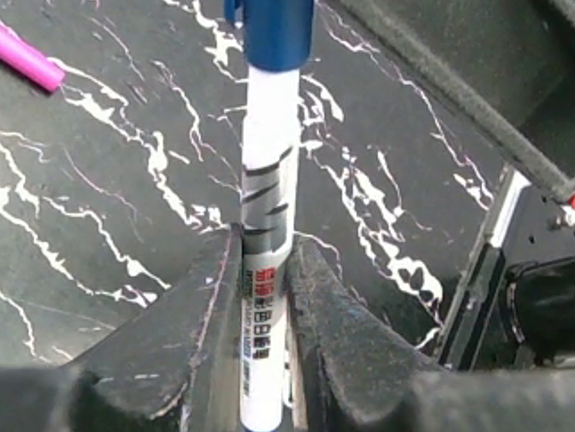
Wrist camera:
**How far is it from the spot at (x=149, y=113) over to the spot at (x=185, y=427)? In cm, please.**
30.1

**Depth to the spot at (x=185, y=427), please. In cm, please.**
6.7

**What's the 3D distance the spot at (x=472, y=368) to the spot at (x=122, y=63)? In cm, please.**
26.9

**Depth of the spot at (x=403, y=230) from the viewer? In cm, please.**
43.6

